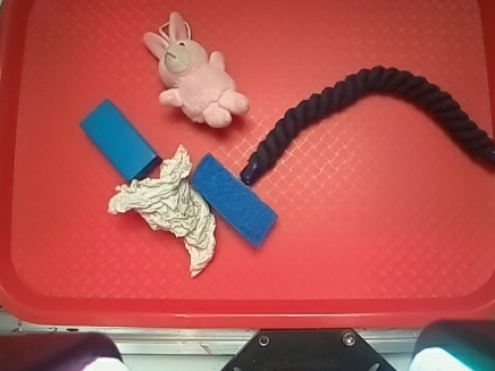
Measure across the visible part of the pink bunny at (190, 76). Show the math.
Physical size ≈ 5.9 cm
Edge pixels: (159, 99), (222, 53)
Apparent size = √((222 - 159)² + (99 - 53)²) = 78 px
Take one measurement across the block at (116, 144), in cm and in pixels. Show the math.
Physical size ≈ 3.2 cm
Edge pixels: (105, 155), (136, 128)
Apparent size = √((136 - 105)² + (155 - 128)²) = 41 px
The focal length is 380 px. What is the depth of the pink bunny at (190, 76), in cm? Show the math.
Distance = focal length · physical size / apparent size = 380 · 5.9 / 78 = 28.7 cm
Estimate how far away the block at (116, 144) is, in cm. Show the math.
Distance = focal length · physical size / apparent size = 380 · 3.2 / 41 = 29.7 cm
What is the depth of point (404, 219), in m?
0.290
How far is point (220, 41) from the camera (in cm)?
30.2
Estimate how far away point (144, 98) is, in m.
0.300
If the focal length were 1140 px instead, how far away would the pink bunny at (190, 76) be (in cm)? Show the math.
Distance = focal length · physical size / apparent size = 1140 · 5.9 / 78 = 86.2 cm
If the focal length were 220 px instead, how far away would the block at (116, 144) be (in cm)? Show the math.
Distance = focal length · physical size / apparent size = 220 · 3.2 / 41 = 17.2 cm
